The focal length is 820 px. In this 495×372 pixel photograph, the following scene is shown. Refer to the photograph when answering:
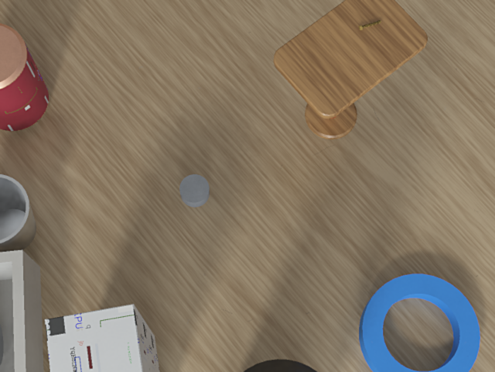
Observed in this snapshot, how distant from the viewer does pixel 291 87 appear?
0.902 metres

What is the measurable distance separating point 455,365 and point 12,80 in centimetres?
50.6

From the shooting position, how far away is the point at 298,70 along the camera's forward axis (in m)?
0.733

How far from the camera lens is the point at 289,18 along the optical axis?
3.045 feet

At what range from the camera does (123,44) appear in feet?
2.997

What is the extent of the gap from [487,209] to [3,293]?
0.509m

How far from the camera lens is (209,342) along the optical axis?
814mm

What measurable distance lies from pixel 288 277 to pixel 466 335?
0.603 feet

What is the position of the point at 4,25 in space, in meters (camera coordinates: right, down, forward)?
(-0.237, -0.156, 0.796)

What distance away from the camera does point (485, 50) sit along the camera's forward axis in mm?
921

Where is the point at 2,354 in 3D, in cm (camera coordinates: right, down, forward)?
(-23.9, 16.4, 79.6)

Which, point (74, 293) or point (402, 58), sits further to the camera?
point (74, 293)

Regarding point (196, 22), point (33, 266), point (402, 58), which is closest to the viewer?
point (402, 58)

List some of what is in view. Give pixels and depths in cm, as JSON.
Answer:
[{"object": "cap", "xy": [194, 191], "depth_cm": 84.5}]

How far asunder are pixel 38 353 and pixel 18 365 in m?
0.056

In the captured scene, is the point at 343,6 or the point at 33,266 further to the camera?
the point at 33,266

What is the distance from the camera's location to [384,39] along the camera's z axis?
2.440 feet

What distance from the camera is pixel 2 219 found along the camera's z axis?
84.4cm
